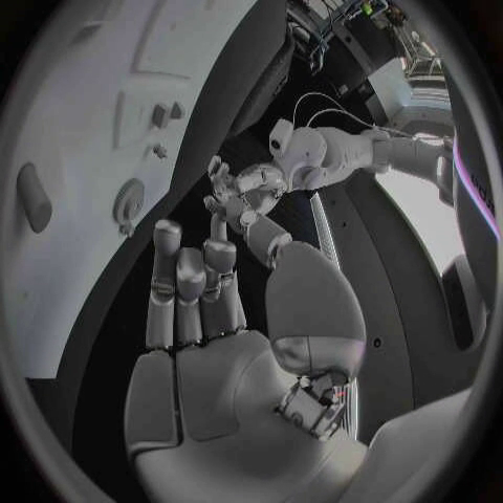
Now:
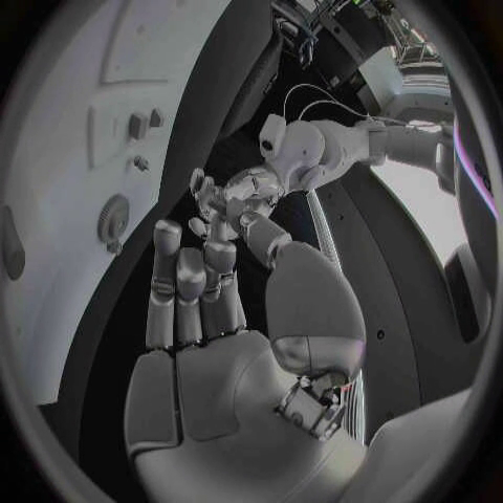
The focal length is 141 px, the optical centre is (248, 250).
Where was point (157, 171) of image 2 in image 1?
[172, 161]
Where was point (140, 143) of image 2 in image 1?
[161, 131]
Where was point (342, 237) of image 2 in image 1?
[343, 243]
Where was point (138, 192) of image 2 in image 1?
[154, 178]
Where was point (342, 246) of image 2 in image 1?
[343, 252]
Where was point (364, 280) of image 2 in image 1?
[363, 287]
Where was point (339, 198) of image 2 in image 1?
[342, 205]
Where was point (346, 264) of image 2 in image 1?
[346, 270]
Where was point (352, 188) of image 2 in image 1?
[356, 195]
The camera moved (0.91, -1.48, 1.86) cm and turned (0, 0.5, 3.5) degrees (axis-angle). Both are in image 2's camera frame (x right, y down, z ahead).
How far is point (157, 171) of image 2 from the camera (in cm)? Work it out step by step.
Same point in image 1: (172, 161)
Lens distortion: too large to triangulate
Estimated depth: about 23.1 cm
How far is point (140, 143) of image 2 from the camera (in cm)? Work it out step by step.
Same point in image 1: (161, 131)
Lens distortion: too large to triangulate
Estimated depth: about 14.1 cm
